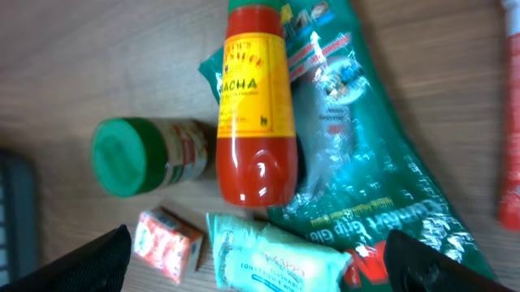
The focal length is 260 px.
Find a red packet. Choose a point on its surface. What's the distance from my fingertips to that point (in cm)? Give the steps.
Where the fingertips would meet: pixel (257, 241), depth ≈ 9.5 cm
Red packet: pixel (166, 242), depth ≈ 26.7 cm
Ahead = object depth - fingertip depth = 26.7 - 9.5 = 17.2 cm
Right of the fingertips ≈ -9.2 cm
Down from the fingertips ≈ 6.4 cm
Straight-line distance = sqrt(ahead^2 + right^2 + down^2) = sqrt(17.2^2 + (-9.2)^2 + 6.4^2) = 20.5 cm
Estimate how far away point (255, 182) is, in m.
0.178
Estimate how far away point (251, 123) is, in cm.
17.5
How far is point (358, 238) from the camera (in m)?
0.194
